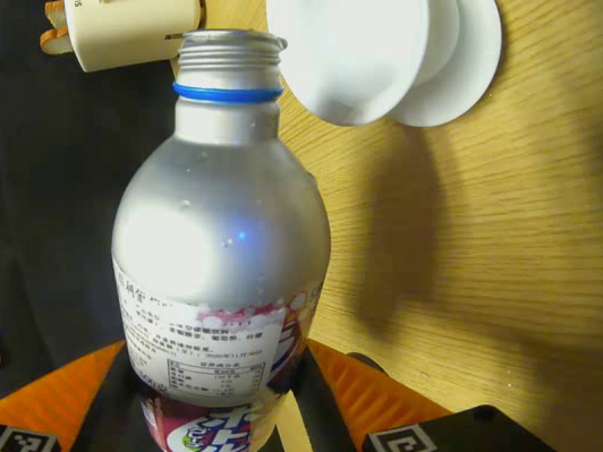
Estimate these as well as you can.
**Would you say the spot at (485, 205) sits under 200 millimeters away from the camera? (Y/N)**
Y

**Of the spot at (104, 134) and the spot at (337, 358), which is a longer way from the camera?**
the spot at (104, 134)

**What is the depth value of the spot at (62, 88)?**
389 millimeters

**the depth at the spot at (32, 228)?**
371 millimeters

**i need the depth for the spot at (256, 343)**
90 millimeters

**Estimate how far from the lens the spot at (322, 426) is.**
95 millimeters

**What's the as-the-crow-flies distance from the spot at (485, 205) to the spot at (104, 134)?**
481 millimeters

